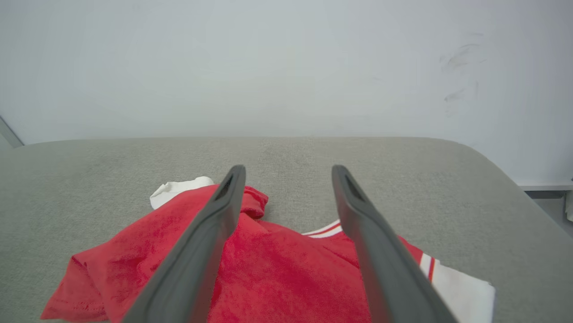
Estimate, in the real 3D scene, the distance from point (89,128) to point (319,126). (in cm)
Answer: About 72.9 cm, straight-line.
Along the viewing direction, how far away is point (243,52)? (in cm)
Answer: 52.2 cm from the camera.
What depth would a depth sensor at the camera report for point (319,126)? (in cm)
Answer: It's roughly 61.9 cm from the lens.
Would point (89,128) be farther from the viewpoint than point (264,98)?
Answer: Yes
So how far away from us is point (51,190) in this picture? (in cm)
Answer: 33.5 cm from the camera.
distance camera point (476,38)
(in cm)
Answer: Point (476,38) sits about 46.6 cm away.
